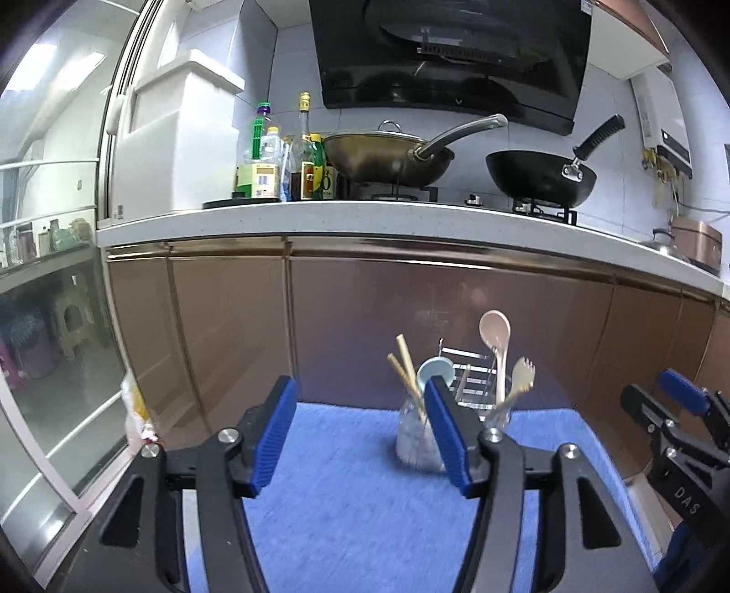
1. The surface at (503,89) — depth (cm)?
It's roughly 59.9 cm from the lens.
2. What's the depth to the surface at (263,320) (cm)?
Maybe 44.4 cm.
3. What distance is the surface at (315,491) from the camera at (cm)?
Depth: 30.0 cm.
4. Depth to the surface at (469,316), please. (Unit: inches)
15.5 in or so.
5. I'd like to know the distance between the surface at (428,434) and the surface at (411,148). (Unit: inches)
I'd say 20.0 in.
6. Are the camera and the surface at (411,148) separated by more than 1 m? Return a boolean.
False
